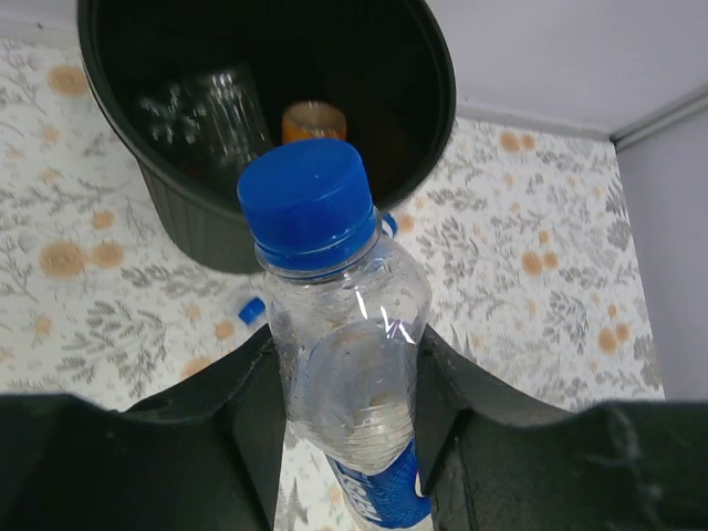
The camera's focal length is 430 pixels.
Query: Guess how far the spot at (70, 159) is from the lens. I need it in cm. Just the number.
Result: 45.5
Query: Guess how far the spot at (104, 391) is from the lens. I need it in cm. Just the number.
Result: 42.3
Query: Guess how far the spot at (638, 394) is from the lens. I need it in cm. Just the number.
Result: 68.6
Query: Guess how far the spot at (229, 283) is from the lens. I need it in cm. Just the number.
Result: 48.9
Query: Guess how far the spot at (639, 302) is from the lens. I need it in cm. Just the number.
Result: 73.3
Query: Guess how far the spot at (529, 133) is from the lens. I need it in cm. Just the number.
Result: 72.3
